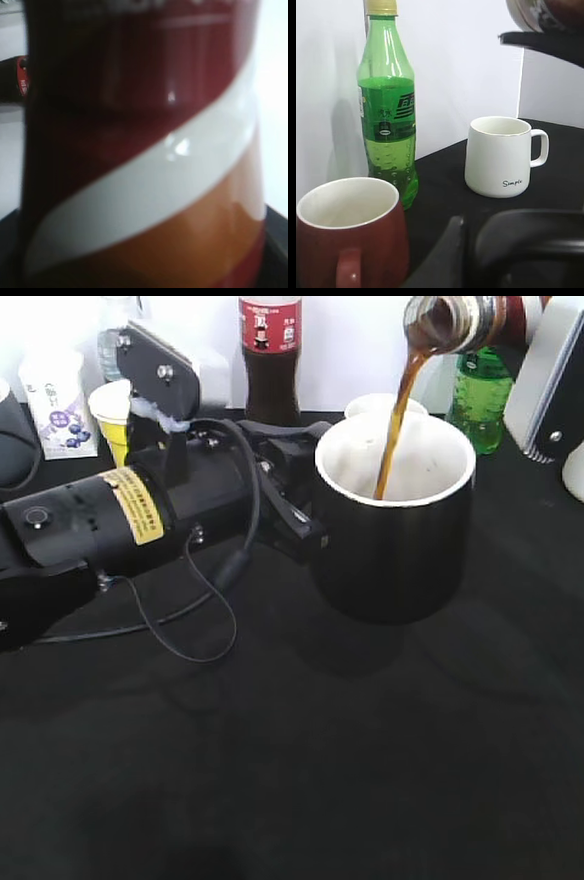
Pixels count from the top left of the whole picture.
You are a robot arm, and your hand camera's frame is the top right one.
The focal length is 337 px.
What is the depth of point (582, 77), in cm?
77.6
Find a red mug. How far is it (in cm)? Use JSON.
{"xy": [351, 245], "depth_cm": 24.7}
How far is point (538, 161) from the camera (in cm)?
54.9
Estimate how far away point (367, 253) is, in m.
0.254
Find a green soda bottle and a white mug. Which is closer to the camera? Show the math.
Green soda bottle: pixel (388, 101), depth ≈ 35.9 cm
White mug: pixel (499, 155), depth ≈ 44.2 cm
Compare the depths: 35.9 < 44.2
Closer to the camera: green soda bottle
